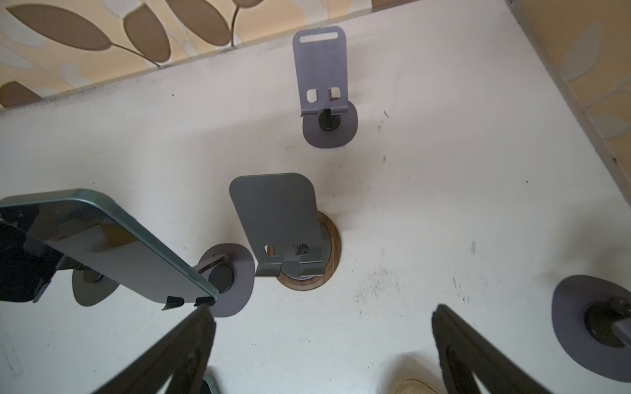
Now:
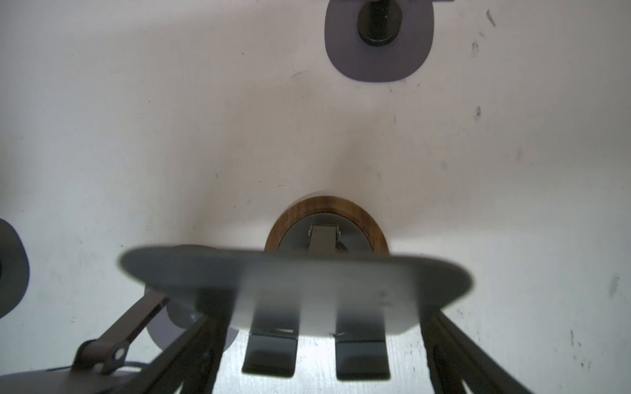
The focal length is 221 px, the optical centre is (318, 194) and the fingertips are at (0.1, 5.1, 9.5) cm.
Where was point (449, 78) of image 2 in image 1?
[367, 143]
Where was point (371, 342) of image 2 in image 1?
[314, 261]
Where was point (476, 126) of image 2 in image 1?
[383, 166]
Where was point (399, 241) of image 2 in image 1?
[346, 231]
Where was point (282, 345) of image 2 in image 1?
[274, 266]
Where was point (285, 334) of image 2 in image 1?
[273, 259]
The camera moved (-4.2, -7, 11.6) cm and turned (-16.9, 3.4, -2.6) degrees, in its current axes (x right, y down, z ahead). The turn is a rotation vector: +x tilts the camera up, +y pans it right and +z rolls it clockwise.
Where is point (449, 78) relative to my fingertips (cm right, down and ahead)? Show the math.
Match in image 1: (367, 143)
Lens distortion: small
With the camera's turn undone = (367, 143) rotated by (16.9, -3.4, 2.6) degrees = (362, 71)
Disparity in x = 362 - 449 = -87 px
Pixels from centre = 362 - 318 = 44 px
Depth = (focal length * move right - pixels from centre * move ahead) / disparity = (221 * (-4.2) - 44 * 11.6) / (-87) = (-928.2 - 510.4) / (-87) = -1438.6 / (-87) = 16.5 cm
Right of the camera: about 9.7 cm
Down from the camera: about -8.1 cm
From the fingertips = (right, down, depth) - fingertips = (9.7, -8.1, 16.5) - (0.1, 5.1, 9.5) = (9.6, -13.2, 7.0) cm
Between the fingers? no
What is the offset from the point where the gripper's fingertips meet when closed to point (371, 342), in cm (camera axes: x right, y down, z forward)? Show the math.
Match in image 1: (314, 261)
Lens distortion: small
With the camera's turn undone = (314, 261) rotated by (16.9, -3.4, 2.6) degrees = (300, 193)
Disparity in y = 193 - 342 = -149 px
Pixels from centre = 193 - 194 = -1 px
Depth = (focal length * move down - pixels from centre * move ahead) / disparity = (221 * (-7) - (-1) * 11.6) / (-149) = (-1547 - (-11.6)) / (-149) = -1535.4 / (-149) = 10.3 cm
Right of the camera: about 2.4 cm
Down from the camera: about 6.5 cm
From the fingertips = (right, down, depth) - fingertips = (2.4, 6.5, 10.3) - (0.1, 5.1, 9.5) = (2.3, 1.4, 0.8) cm
Between the fingers? maybe
